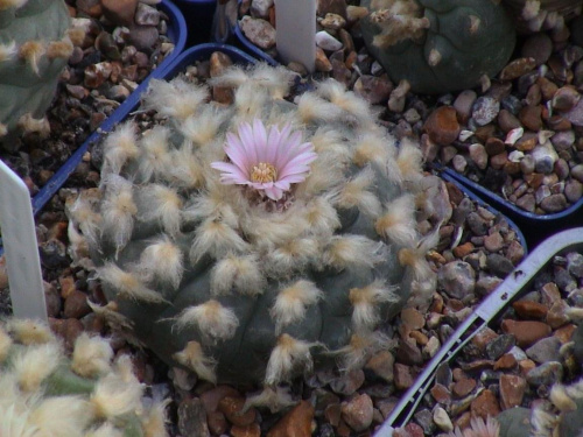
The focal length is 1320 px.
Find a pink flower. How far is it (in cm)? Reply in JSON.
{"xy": [266, 159], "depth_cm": 29.2}
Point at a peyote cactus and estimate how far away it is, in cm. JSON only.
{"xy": [258, 228], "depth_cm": 28.2}
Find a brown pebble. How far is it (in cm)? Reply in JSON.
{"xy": [526, 331], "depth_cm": 33.4}
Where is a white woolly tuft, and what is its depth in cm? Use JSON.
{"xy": [118, 212], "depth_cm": 29.1}
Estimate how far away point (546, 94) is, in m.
0.38
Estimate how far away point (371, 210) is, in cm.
29.4
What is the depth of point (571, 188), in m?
0.37
